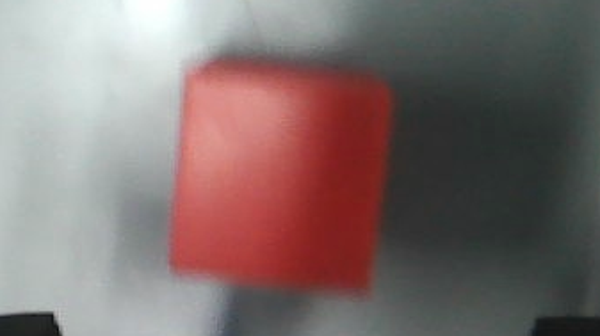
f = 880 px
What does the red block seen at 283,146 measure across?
Close to 3.7 cm.
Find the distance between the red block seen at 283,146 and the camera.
Its depth is about 15.5 cm.
